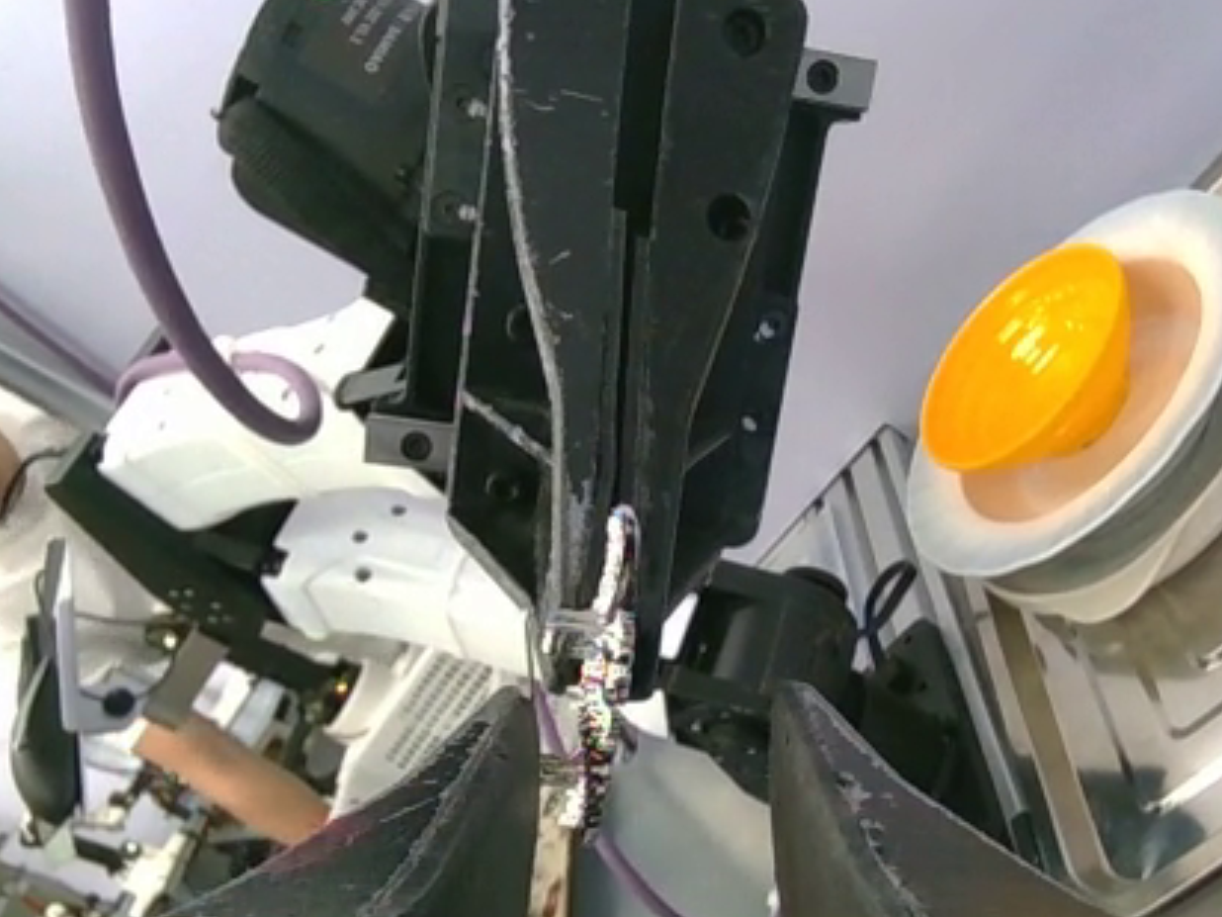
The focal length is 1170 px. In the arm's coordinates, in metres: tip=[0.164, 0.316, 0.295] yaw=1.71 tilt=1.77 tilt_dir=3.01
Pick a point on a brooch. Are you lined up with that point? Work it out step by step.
Brooch: pixel (591, 639)
Where the gripper would land if it went straight down: (655, 701)
Offset right in the picture ≈ 0.001 m
Offset up in the picture ≈ 0.004 m
Picture right, in the arm's axes = (cos(yaw), sin(yaw)) = (cos(1.71), sin(1.71)) = (-0.139, 0.990)
Picture up, in the arm's axes = (-sin(yaw), cos(yaw)) = (-0.990, -0.139)
Move = offset right × picture right + offset up × picture up = 0.001 × (-0.139, 0.990) + 0.004 × (-0.990, -0.139) = (-0.004, 0.000) m
New position = tip + move = (0.164, 0.316) + (-0.004, 0.000) = (0.160, 0.316) m
Distance to move = √((-0.004)² + 0.000²) = 0.004 m
Lined up (within 0.02 m)? 0.004 < 0.02, so yes
